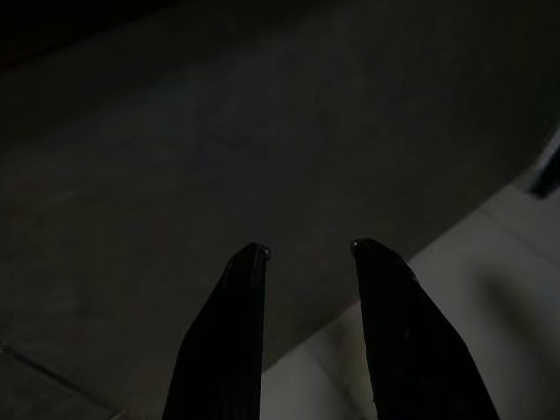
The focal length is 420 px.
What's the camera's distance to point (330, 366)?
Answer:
Roughly 796 mm
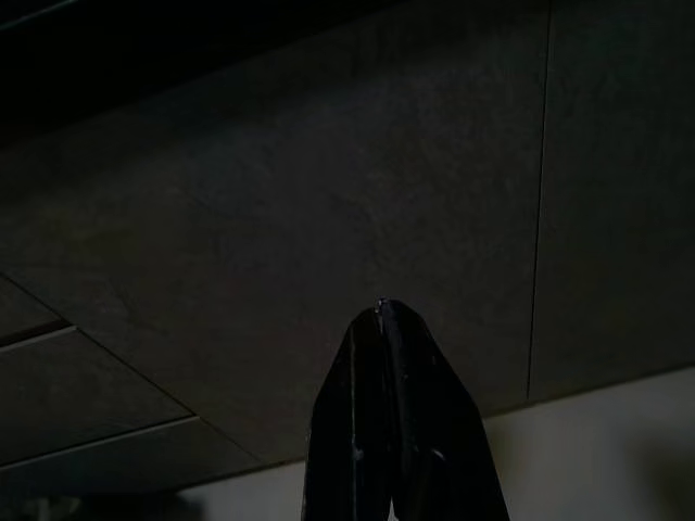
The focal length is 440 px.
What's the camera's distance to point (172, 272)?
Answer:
Roughly 406 mm
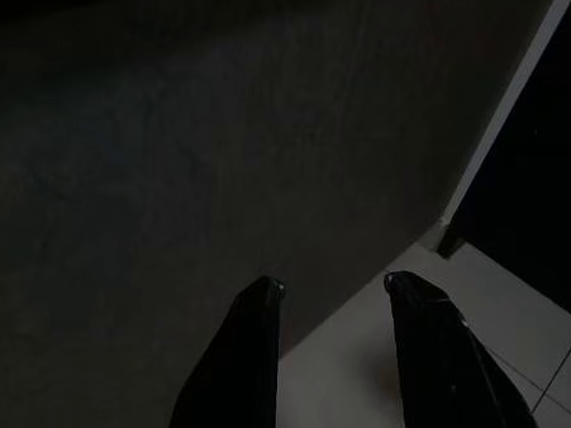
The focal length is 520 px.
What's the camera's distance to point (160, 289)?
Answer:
Roughly 440 mm
